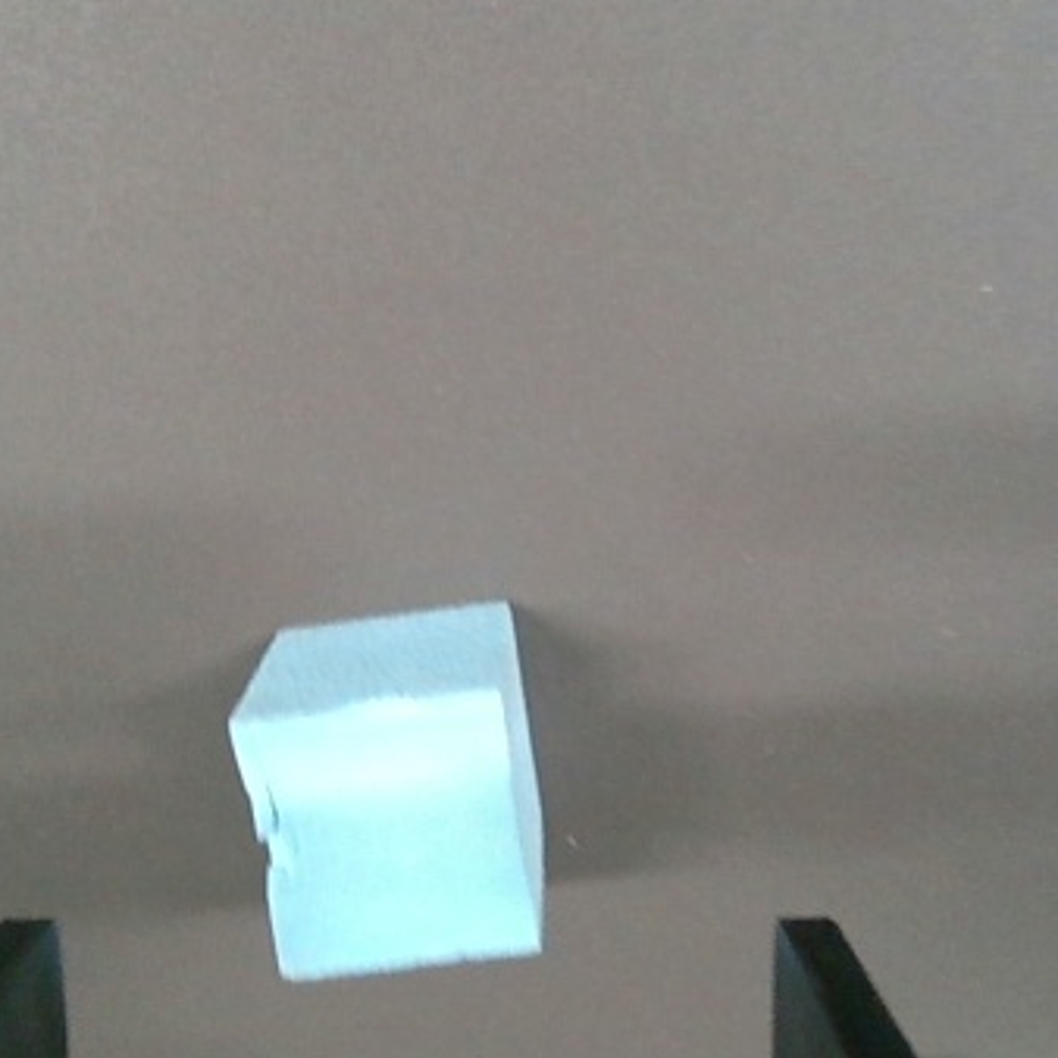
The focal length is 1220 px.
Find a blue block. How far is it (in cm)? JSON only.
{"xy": [380, 730], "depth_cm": 25.3}
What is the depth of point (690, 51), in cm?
27.0
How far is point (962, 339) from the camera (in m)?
0.29
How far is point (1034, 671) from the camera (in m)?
0.31
